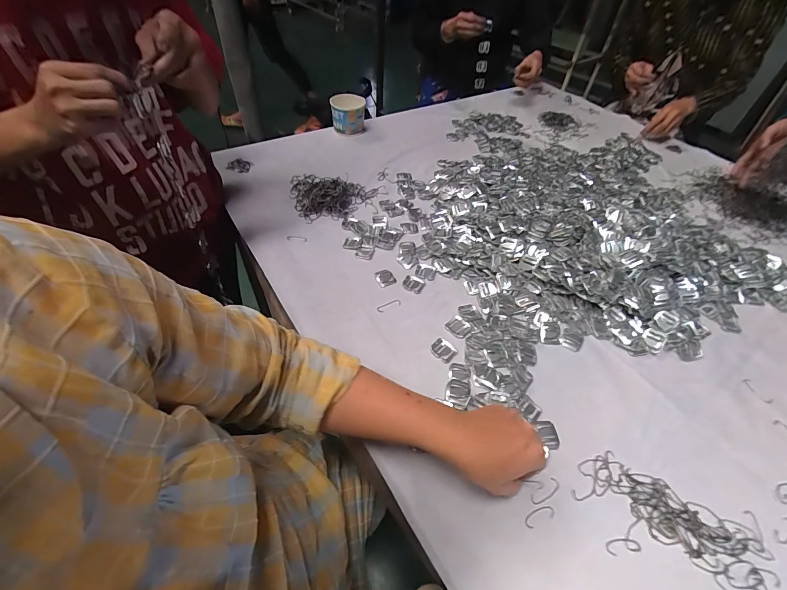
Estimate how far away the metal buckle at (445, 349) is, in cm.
52.2
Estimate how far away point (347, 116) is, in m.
0.90
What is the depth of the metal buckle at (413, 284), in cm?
60.9
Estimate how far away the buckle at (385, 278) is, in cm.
61.5
